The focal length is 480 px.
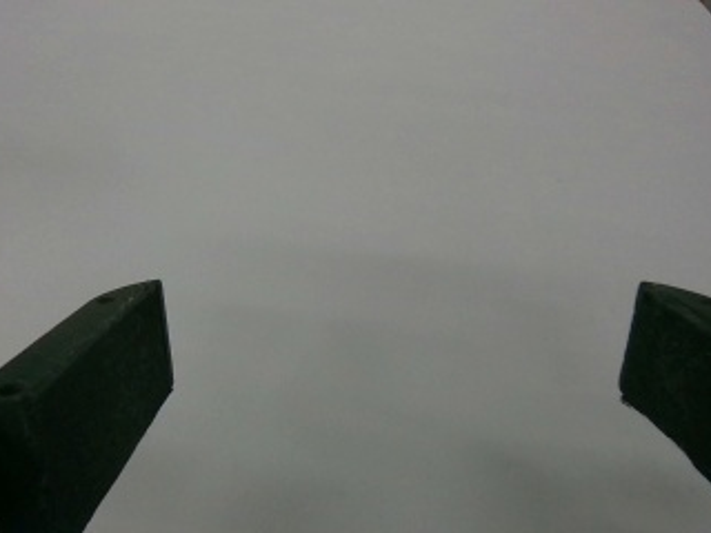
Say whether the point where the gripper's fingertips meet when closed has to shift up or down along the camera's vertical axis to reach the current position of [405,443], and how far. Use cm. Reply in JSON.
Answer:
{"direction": "down", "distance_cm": 3.8}

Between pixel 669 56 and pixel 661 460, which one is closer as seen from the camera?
pixel 661 460

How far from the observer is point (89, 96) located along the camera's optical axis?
238 mm

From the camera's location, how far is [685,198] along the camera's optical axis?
0.607ft

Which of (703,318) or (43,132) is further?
(43,132)

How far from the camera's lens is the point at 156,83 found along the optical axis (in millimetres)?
247

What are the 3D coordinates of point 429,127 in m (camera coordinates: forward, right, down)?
(0.218, 0.034, -0.063)

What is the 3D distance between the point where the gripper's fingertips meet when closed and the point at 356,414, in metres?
0.035

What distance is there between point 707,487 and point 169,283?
0.156 meters

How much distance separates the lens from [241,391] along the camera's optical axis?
130mm

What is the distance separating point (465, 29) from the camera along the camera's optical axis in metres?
0.294

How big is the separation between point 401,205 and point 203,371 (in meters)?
0.092

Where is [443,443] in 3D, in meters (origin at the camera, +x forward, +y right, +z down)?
(0.120, 0.022, 0.044)

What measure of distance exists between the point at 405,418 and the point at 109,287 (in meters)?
0.102

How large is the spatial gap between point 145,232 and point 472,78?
7.03 inches

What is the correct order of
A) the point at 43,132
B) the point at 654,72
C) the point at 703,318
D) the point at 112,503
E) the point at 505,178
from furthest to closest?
1. the point at 654,72
2. the point at 43,132
3. the point at 505,178
4. the point at 112,503
5. the point at 703,318

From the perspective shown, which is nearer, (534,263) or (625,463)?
(625,463)

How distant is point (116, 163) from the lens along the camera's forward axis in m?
0.201

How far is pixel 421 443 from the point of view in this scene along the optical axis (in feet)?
0.394

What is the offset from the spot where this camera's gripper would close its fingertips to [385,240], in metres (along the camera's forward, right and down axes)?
(0.056, 0.002, -0.015)

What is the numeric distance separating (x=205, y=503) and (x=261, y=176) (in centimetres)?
12.3

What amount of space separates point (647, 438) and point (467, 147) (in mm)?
131

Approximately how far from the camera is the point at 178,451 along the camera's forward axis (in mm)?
119

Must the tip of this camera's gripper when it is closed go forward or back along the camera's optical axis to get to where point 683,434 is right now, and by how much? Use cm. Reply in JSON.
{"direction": "back", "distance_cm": 4.0}

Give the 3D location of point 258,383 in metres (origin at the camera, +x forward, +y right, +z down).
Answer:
(0.131, -0.026, 0.032)

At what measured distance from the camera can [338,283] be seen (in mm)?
156

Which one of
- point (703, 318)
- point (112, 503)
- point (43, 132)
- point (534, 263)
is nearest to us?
point (703, 318)
